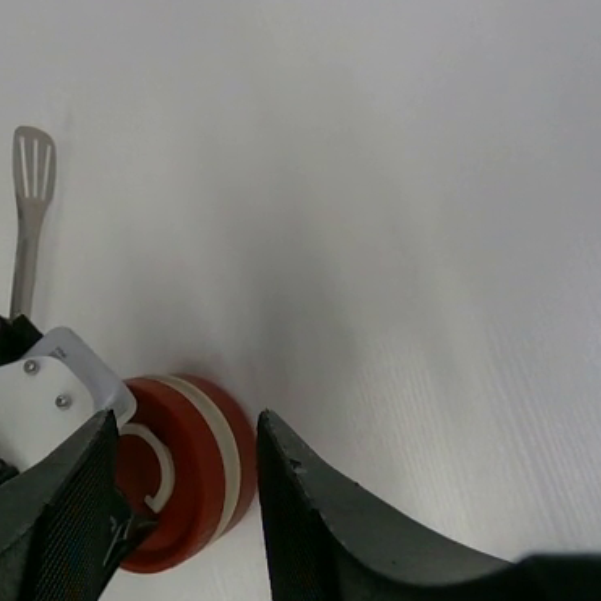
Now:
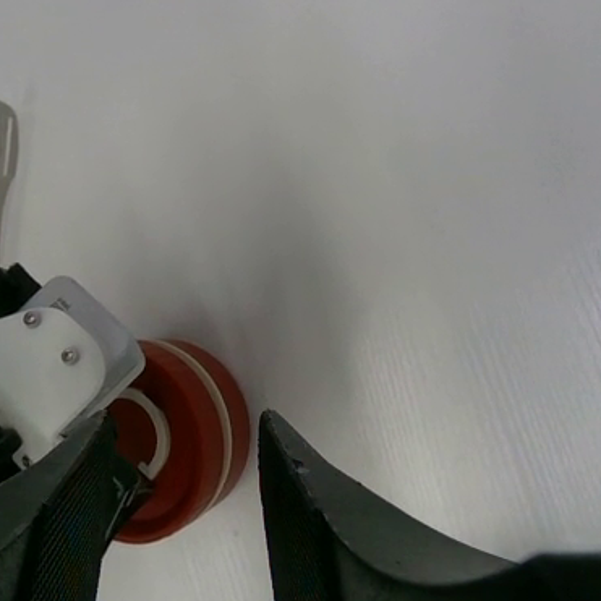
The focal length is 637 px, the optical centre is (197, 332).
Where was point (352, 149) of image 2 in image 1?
[376, 175]
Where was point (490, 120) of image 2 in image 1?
[508, 148]
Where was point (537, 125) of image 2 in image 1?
[554, 152]
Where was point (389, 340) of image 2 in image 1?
[412, 358]
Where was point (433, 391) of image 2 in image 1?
[455, 406]
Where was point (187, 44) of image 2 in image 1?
[218, 76]
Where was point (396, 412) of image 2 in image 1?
[419, 427]
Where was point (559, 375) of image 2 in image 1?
[579, 391]
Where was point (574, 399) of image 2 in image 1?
[593, 415]
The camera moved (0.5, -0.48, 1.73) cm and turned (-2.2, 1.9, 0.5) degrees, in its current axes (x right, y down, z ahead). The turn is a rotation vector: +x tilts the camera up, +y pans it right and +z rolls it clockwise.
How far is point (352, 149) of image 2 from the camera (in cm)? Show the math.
In image 1: (376, 175)
Lens distortion: small
Without the rotation = (376, 175) rotated by (2.2, -1.9, -0.5) degrees = (354, 149)
Disparity in x = 354 − 352 = 2 px, too small to triangulate
Depth by eye ≈ 36.2 cm
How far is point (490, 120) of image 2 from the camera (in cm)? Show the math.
In image 1: (508, 148)
Lens distortion: small
Without the rotation = (508, 148) rotated by (2.2, -1.9, -0.5) degrees = (484, 122)
Disparity in x = 484 − 490 = -6 px, too small to triangulate
Depth by eye ≈ 32.9 cm
